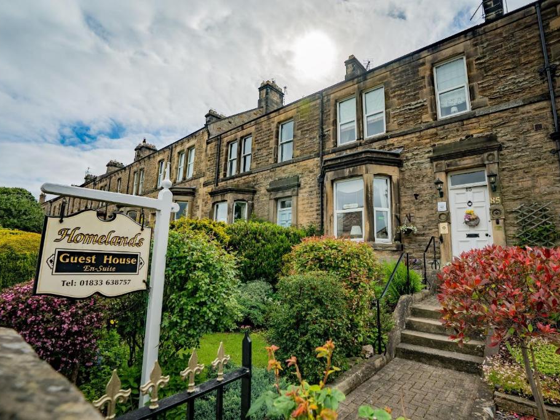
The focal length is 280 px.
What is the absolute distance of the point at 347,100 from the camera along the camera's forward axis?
484 inches

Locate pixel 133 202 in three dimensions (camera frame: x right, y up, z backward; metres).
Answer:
(-1.67, 0.09, -3.23)

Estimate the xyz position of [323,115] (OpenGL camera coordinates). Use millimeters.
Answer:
(1978, 4331, -12719)

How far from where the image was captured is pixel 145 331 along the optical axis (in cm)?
321

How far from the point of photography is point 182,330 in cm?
350

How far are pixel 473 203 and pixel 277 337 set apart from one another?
307 inches

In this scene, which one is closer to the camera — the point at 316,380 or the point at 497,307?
the point at 497,307

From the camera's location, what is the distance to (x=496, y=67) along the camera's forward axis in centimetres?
868

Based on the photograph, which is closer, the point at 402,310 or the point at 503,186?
the point at 402,310

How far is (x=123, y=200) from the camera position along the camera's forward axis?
124 inches

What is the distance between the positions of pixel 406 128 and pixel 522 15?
4.43 metres

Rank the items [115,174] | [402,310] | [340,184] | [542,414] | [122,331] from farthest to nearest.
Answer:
[115,174] > [340,184] > [402,310] > [122,331] > [542,414]

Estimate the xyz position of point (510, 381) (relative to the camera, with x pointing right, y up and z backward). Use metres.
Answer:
(3.12, -2.32, -3.71)

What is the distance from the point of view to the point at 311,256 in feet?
20.1

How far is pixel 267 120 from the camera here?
49.3ft

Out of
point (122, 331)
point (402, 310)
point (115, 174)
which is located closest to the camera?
point (122, 331)

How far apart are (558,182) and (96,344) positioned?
10698 millimetres

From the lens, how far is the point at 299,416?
173cm

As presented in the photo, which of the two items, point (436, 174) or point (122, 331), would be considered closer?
point (122, 331)

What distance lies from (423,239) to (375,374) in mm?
5918

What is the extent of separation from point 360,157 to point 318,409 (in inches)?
372

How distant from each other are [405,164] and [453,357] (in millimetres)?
6919

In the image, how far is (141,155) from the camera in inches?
971
